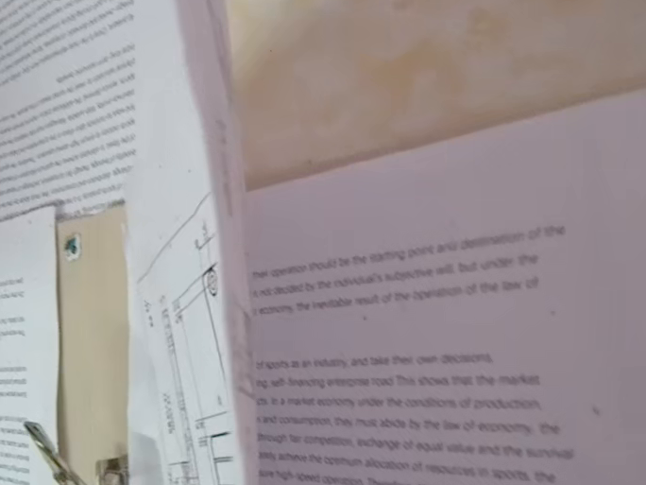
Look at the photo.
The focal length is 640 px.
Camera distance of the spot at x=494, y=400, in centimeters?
18.8 cm
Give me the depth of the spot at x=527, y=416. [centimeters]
18.2 cm
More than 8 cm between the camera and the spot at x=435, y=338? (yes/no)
Yes
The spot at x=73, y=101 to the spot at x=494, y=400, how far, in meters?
0.242 m
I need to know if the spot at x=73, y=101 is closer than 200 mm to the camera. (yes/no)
No
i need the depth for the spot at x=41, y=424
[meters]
0.305 m
